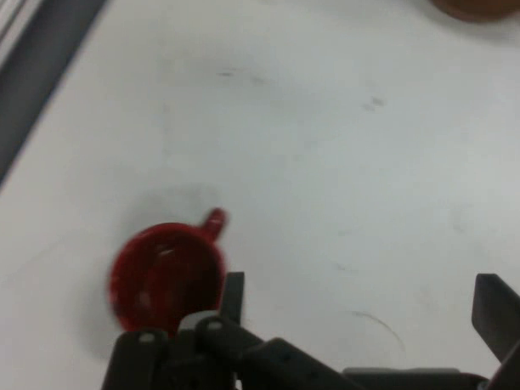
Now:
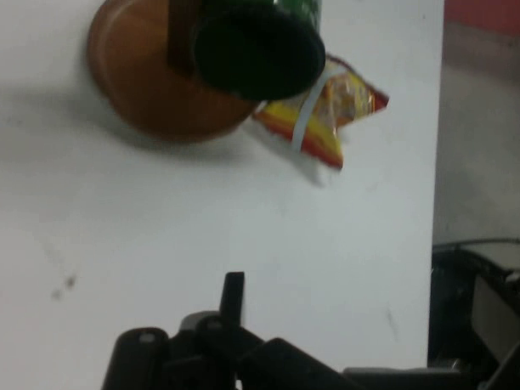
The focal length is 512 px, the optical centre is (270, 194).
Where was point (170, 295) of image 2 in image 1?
[435, 118]
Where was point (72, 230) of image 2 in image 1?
[377, 62]
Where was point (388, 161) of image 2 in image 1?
out of view
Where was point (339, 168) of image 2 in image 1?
out of view
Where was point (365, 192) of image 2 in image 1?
out of view
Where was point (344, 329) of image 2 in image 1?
out of view
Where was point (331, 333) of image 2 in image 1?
out of view
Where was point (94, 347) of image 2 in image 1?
[381, 139]
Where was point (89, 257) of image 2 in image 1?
[385, 82]
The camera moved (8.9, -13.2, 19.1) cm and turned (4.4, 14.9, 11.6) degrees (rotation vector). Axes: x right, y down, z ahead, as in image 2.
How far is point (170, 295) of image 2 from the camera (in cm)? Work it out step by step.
Same point in image 1: (435, 118)
Lens distortion: small
Without the rotation = (435, 118) rotated by (-4.4, -14.9, -11.6) degrees = (283, 143)
Disparity in y = 143 - 295 = -152 px
Pixels from centre = 143 - 194 = -51 px
Depth = (focal length * move down - pixels from centre * move ahead) / disparity = (512 * (-13.2) - (-51) * 19.1) / (-152) = (-6758.4 - (-974.1)) / (-152) = -5784.3 / (-152) = 38.1 cm
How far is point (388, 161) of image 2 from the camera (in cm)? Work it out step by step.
Same point in image 1: out of view, so can't triangulate
Depth ~ 45.8 cm
